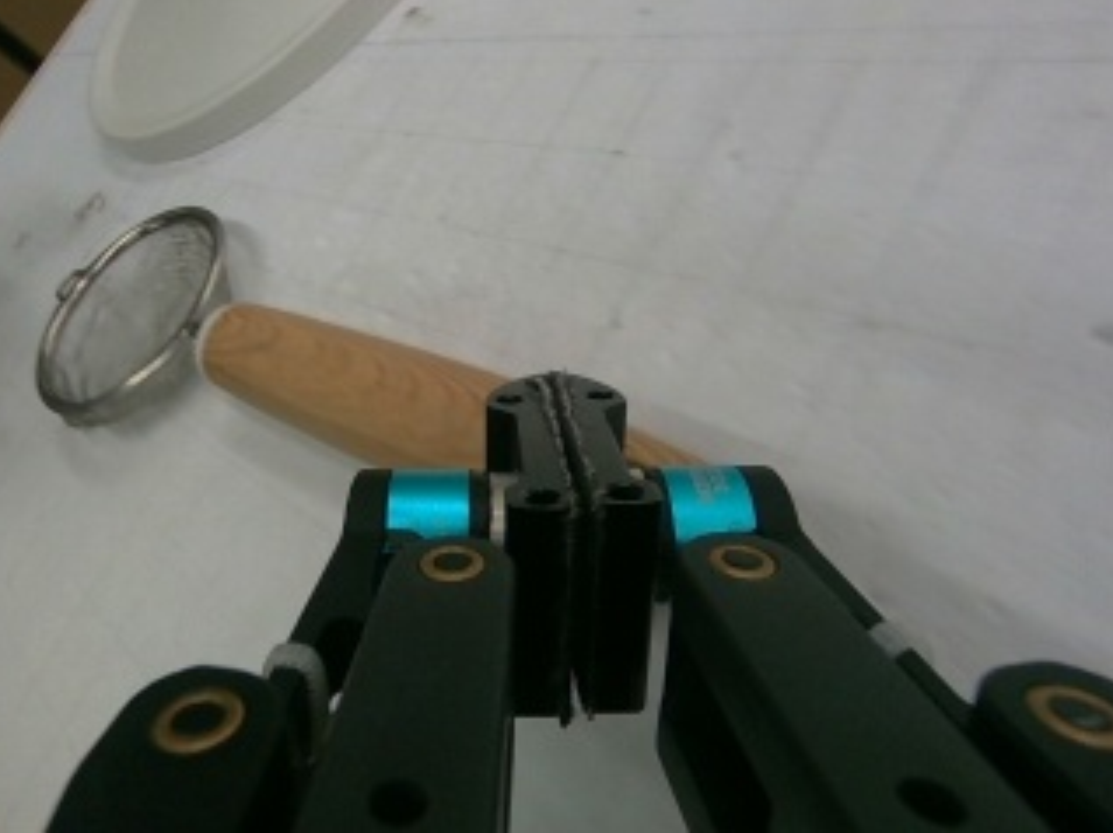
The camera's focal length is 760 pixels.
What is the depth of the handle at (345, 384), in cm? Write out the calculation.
Real span ≈ 2.1 cm
Edges: (328, 437), (362, 334)
Span in the image = √((362 − 328)² + (437 − 334)²) = 108 px
Distance = focal length × real span ÷ span in the image = 760 × 2.1 ÷ 108 = 14.8 cm
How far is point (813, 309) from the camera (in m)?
0.117
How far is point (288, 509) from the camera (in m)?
0.162
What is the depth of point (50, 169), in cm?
34.4
